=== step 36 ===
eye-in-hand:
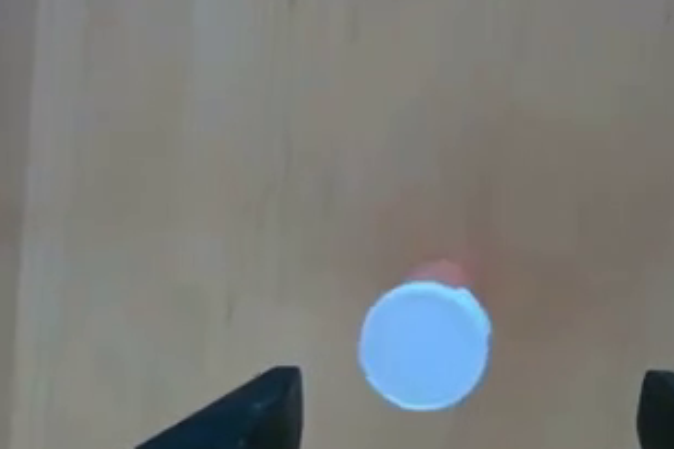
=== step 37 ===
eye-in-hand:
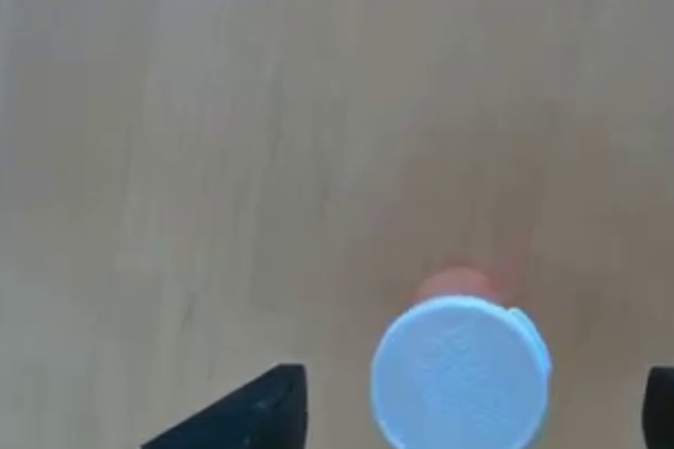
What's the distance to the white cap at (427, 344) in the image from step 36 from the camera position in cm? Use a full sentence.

The white cap at (427, 344) in the image from step 36 appears at a camera distance of 14.3 cm.

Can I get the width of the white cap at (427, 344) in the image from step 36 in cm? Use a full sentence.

The estimated width of the white cap at (427, 344) in the image from step 36 is 2.8 cm.

